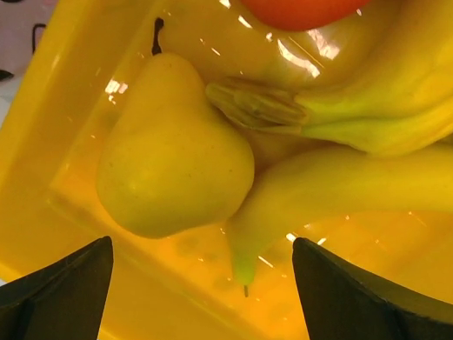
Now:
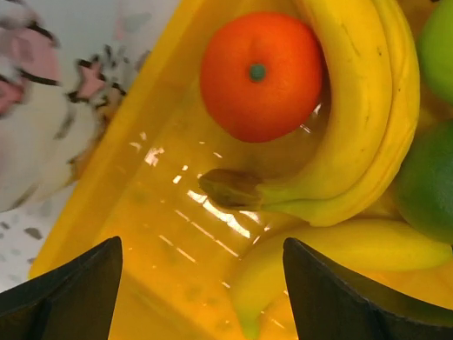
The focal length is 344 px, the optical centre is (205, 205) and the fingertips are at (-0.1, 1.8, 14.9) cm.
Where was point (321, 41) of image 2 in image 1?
out of view
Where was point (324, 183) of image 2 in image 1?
[417, 88]
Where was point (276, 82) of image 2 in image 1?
out of view
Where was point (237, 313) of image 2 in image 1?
[242, 267]
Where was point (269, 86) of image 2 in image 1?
out of view
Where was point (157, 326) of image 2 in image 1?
[142, 287]
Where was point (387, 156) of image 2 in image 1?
out of view
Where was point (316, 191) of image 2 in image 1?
[396, 103]
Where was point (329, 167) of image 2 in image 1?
[432, 65]
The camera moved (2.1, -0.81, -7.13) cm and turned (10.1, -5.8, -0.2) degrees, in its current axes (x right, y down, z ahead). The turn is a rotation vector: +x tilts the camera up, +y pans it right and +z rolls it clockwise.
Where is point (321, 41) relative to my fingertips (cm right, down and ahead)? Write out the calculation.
In image 1: out of view, so can't triangulate
Depth ≈ 17.9 cm
Right of the camera ≈ 6.1 cm
Down from the camera ≈ -8.7 cm
From the fingertips = (right, down, depth) − fingertips = (6.1, -8.7, 17.9) − (-0.1, 1.8, 14.9) = (6.2, -10.5, 3.0) cm
Between the fingers? no
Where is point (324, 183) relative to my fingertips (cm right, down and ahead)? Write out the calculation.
In image 1: (417, 88)
Lens distortion: small
Without the rotation = (417, 88) rotated by (-10.1, 5.8, 0.2) degrees = (458, 148)
Disparity in x = 458 − 324 = 134 px
Pixels from centre = 458 − 205 = 253 px
Depth = (focal length × move right − pixels from centre × move ahead) / disparity = (344 × 2.1 − 253 × (-7.13)) / 134 = (722.4 − (-1803.89)) / 134 = 2526.29 / 134 = 18.9 cm
Right of the camera = (x − centre x) × depth / focal length = (324 − 205) × 18.9 / 344 = 6.5 cm
Down from the camera = (y − centre y) × depth / focal length = (183 − 205) × 18.9 / 344 = -1.2 cm
From the fingertips = (right, down, depth) − fingertips = (6.5, -1.2, 18.9) − (-0.1, 1.8, 14.9) = (6.6, -3.0, 4.0) cm
Between the fingers? no
